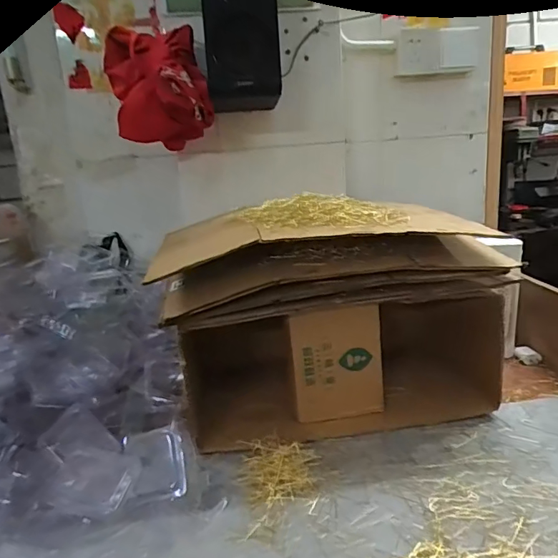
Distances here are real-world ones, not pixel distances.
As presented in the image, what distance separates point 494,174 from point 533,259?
5.103 feet

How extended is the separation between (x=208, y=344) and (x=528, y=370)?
2.173 feet

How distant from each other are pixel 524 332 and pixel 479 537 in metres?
0.612

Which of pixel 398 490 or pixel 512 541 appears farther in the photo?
pixel 398 490

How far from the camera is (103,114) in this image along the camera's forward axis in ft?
3.375

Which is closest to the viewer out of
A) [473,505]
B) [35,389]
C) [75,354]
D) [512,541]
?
[512,541]

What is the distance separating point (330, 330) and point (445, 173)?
623 millimetres

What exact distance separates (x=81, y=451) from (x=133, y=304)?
31.2 centimetres

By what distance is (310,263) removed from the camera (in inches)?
26.06

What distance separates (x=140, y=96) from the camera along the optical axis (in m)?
0.811

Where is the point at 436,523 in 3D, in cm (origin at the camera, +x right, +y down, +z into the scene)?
(18.9, 29.2, 56.2)

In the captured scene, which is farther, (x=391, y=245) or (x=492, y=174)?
(x=492, y=174)

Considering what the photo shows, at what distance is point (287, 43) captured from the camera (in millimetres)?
905

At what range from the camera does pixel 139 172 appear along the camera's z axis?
1107 mm

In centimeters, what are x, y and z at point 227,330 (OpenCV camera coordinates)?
(-9.7, 9.7, 87.9)

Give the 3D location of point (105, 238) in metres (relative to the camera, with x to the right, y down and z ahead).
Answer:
(-0.392, -0.091, 1.061)

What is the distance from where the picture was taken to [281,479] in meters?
0.627

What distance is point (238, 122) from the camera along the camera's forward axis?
93.7 centimetres

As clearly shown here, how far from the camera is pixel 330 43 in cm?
92.4

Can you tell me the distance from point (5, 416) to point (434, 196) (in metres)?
1.010

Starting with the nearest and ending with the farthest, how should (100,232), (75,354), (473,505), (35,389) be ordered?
(473,505) → (35,389) → (75,354) → (100,232)

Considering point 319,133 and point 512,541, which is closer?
point 512,541

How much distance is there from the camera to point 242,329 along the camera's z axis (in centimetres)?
89.6
